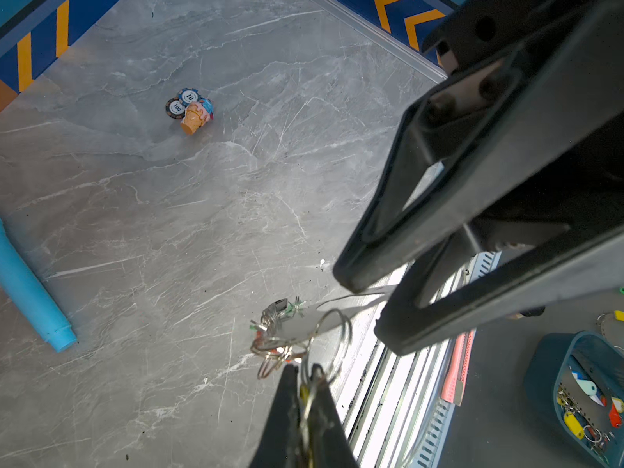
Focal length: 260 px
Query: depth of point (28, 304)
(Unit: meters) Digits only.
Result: 0.342
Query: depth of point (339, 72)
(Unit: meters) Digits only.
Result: 0.553
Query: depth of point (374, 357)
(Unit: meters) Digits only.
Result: 0.454
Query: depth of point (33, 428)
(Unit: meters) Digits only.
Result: 0.342
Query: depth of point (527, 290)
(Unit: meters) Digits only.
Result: 0.071
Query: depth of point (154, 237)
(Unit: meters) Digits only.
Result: 0.419
